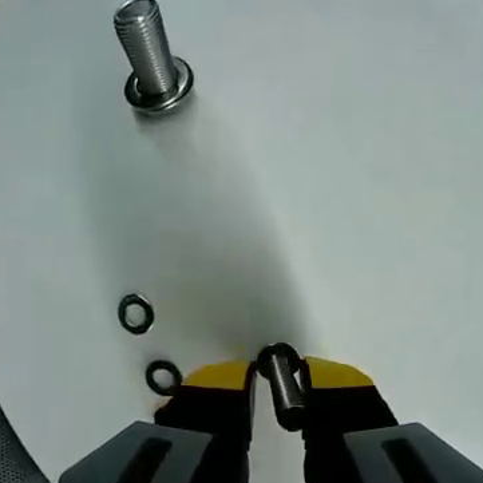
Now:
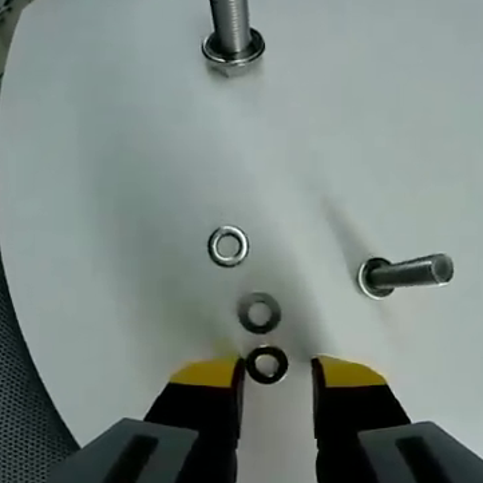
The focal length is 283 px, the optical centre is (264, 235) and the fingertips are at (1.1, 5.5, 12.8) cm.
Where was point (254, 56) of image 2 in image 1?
[180, 96]
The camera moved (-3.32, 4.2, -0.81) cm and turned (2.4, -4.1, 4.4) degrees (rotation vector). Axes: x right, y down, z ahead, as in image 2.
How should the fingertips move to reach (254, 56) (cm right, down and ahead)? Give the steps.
Match in image 1: (180, 96)
Lens distortion: too large to triangulate
Depth ≈ 14.0 cm
Right of the camera ≈ -0.5 cm
Down from the camera ≈ -10.3 cm
From the fingertips = (right, down, depth) - fingertips = (-0.5, -10.3, 14.0) - (1.1, 5.5, 12.8) = (-1.6, -15.8, 1.2) cm
Between the fingers? no
